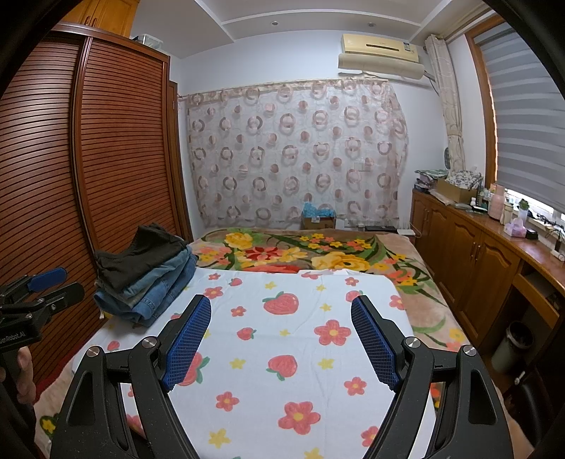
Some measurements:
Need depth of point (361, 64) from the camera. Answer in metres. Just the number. 1.38
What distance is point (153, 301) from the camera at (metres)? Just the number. 0.39
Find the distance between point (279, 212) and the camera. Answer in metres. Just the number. 2.16
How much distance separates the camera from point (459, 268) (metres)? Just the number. 1.10
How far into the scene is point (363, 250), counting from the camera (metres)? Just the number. 1.21
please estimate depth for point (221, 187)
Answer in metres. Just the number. 2.14
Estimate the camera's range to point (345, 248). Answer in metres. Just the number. 1.25
